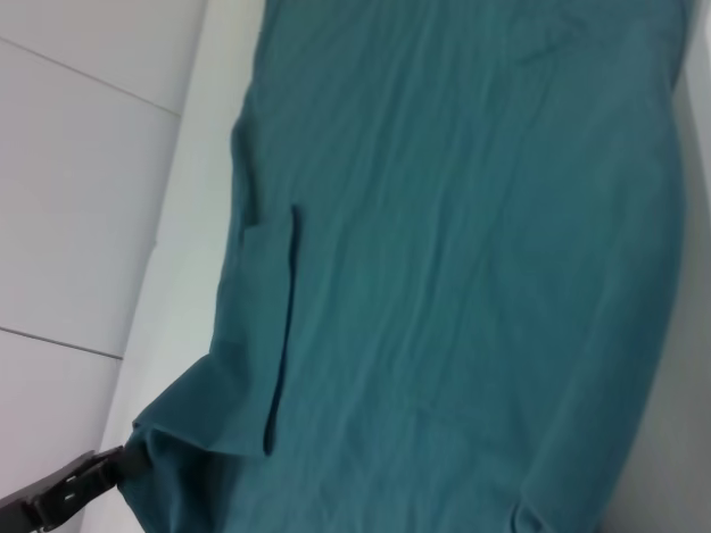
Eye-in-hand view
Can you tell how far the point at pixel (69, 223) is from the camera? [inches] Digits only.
36.9
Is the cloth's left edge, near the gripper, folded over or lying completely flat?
Folded over
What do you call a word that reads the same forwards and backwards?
A word that reads the same in both directions is called a palindrome.
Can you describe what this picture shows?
A black gripper at the lower left is at the edge of a teal cloth spread over a white surface, with pale panels alongside.
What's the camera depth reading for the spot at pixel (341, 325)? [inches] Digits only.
15.9
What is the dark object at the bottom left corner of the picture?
A black gripper jaw
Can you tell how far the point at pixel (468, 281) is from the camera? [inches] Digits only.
12.4
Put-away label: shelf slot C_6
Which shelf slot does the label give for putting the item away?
The label gives shelf slot C_6.
